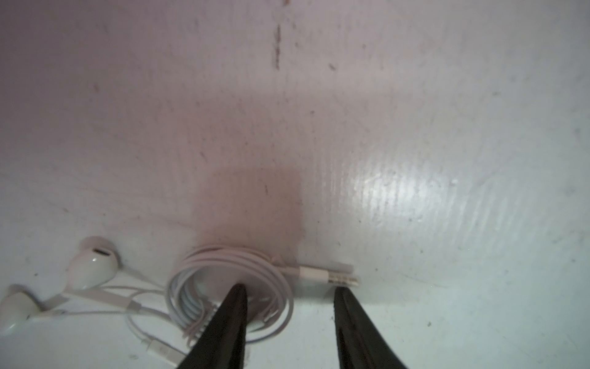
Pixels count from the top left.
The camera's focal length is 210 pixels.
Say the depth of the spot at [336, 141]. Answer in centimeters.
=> roughly 6.9 centimeters
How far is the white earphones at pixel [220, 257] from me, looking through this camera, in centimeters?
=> roughly 8.4 centimeters
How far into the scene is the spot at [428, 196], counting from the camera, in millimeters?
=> roughly 76 millimeters
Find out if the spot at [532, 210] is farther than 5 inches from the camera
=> no
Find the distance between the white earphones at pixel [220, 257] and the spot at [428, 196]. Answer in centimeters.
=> roughly 8.4 centimeters
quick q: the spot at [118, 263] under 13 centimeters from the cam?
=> yes
